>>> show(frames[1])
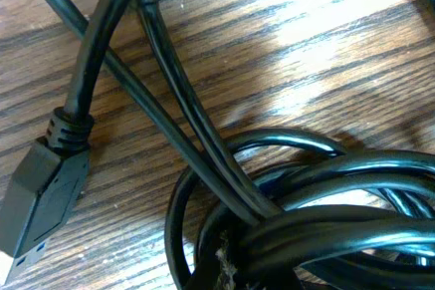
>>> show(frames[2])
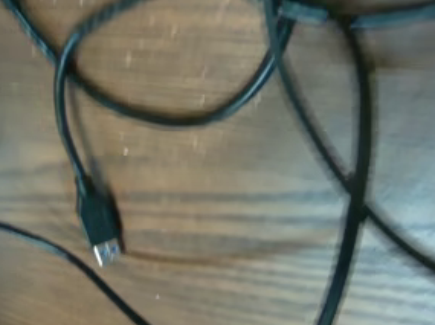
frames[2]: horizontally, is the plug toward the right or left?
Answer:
left
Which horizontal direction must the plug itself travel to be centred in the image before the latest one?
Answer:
right
